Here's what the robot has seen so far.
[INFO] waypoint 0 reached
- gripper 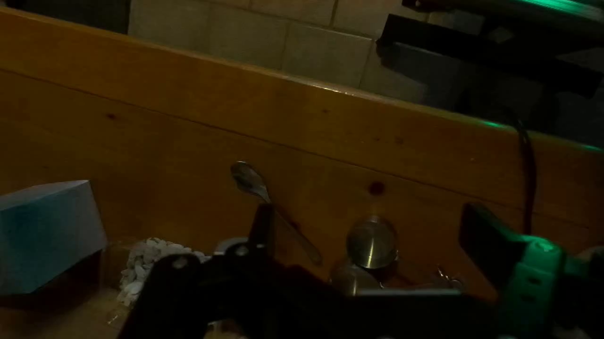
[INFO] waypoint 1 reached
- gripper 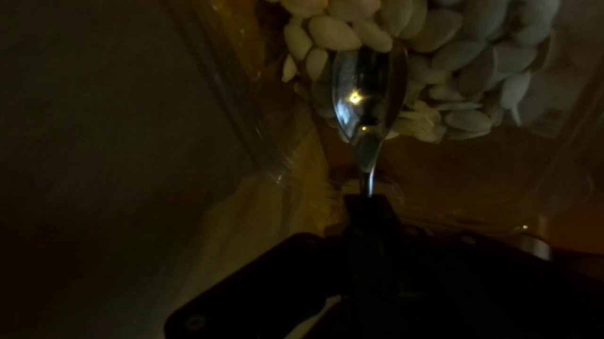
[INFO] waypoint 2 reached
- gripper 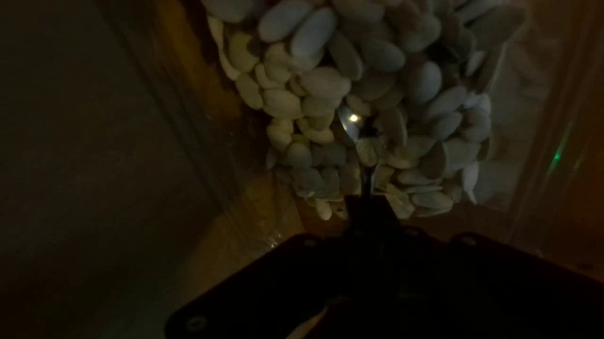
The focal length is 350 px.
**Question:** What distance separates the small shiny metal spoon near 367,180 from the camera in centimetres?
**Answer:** 16.3

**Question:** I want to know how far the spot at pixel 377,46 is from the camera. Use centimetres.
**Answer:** 12.0

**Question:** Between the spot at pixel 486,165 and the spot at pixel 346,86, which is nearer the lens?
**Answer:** spot at pixel 346,86

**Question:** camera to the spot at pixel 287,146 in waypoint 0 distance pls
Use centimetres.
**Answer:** 43.8

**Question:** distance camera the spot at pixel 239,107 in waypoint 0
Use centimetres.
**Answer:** 44.0

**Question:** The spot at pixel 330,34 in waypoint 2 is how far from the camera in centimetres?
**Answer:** 12.1

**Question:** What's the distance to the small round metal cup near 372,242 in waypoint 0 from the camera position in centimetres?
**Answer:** 40.9

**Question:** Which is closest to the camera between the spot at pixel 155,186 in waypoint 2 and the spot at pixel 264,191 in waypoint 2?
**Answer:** spot at pixel 155,186 in waypoint 2

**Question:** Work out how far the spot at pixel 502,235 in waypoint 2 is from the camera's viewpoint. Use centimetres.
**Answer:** 22.9

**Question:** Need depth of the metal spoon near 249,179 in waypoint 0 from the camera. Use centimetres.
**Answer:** 44.7

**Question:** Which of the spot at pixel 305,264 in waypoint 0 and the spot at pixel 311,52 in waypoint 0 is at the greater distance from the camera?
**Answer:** spot at pixel 311,52 in waypoint 0

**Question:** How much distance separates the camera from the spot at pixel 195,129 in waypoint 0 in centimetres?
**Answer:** 46.2

